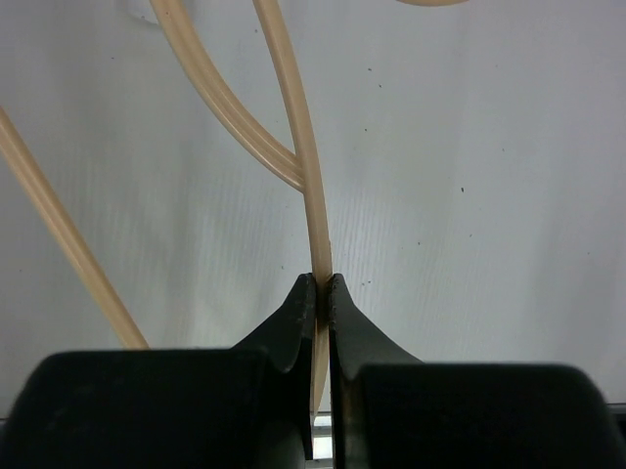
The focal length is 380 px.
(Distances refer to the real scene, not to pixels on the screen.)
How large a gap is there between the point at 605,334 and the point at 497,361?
469 millimetres

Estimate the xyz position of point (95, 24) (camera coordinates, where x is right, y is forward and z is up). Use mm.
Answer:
(-142, 241, 134)

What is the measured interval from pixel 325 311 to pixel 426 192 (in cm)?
23.9

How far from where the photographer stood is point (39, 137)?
24.0 centimetres

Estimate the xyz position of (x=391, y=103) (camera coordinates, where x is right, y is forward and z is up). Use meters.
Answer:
(0.058, 0.301, 0.105)

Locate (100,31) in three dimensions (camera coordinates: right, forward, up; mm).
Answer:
(-140, 242, 131)

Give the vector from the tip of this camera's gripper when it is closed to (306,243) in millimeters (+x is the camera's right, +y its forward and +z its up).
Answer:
(-10, 147, 13)

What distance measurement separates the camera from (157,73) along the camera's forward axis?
25.5 centimetres

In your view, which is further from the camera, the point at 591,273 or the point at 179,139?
the point at 591,273

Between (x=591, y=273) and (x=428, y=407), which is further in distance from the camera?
(x=591, y=273)

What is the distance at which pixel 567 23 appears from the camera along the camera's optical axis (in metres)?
0.338

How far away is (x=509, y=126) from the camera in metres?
0.333

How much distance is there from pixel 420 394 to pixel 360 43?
0.304 metres

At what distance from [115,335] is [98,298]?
3.0 centimetres

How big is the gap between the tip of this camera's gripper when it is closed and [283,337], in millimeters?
64

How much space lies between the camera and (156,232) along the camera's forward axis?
266 millimetres

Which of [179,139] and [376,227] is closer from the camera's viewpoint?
[179,139]

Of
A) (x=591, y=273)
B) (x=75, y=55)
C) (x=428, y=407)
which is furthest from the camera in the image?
(x=591, y=273)

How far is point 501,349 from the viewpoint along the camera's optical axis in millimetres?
359

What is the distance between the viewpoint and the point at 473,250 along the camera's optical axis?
0.338 metres

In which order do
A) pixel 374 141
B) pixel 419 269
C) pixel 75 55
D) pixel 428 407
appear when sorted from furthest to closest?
pixel 419 269 → pixel 374 141 → pixel 75 55 → pixel 428 407

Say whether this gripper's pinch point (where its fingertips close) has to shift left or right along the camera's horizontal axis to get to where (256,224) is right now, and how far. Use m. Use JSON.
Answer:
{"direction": "left", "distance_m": 0.046}

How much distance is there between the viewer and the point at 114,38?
0.804 feet

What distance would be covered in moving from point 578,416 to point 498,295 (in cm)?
35.5

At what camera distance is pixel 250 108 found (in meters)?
0.273

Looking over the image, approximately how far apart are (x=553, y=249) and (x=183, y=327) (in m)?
0.338

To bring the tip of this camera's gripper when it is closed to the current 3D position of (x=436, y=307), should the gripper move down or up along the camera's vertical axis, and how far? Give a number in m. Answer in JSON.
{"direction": "down", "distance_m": 0.044}
